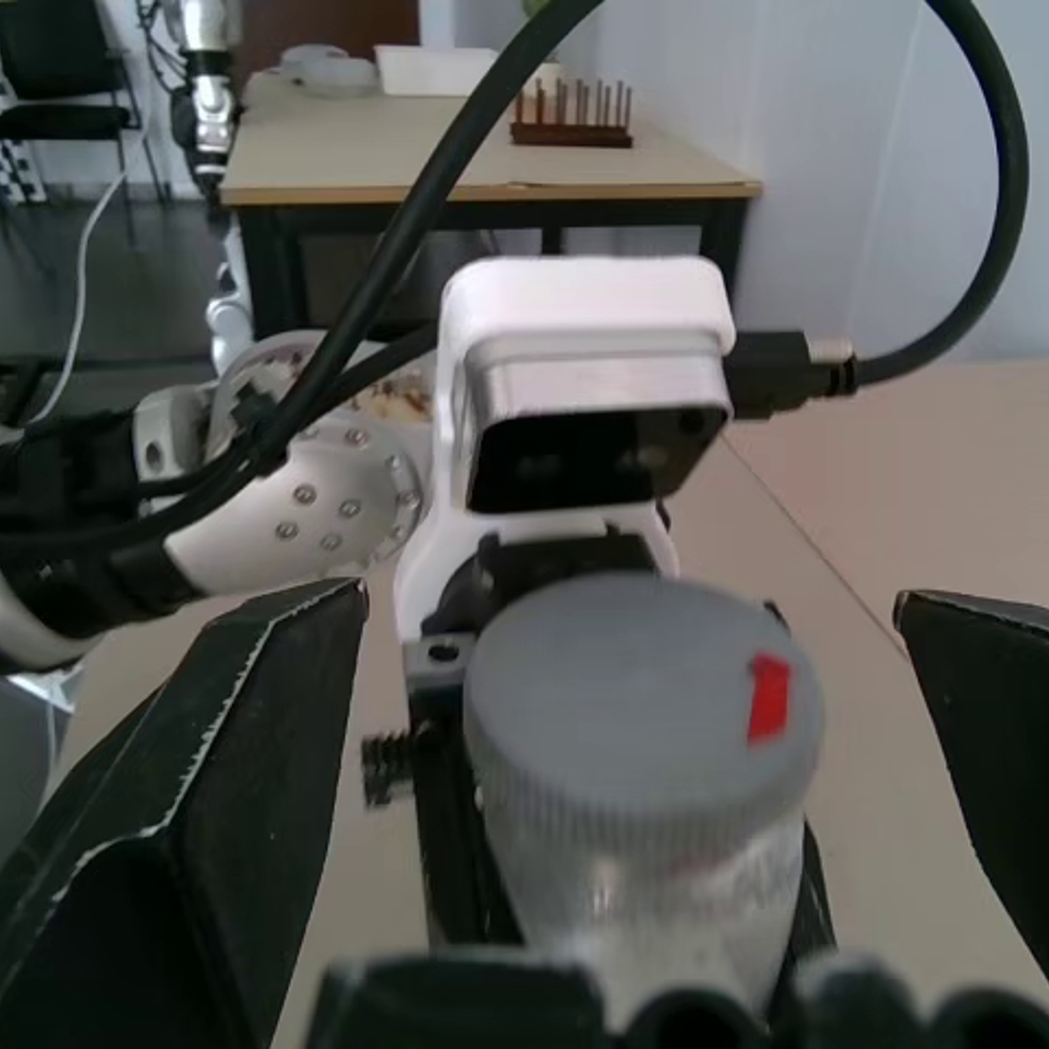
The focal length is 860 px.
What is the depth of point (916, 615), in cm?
9.8
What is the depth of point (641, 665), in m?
0.11
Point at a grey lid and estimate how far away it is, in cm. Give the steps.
Location: (613, 682)
Edge pixels: (466, 714), (820, 714)
Apparent size = 820 - 466 = 354 px
True size: about 4.4 cm
Depth = focal length * true size / apparent size = 860 * 4.4 / 354 = 10.7 cm
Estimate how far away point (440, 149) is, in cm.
12.8
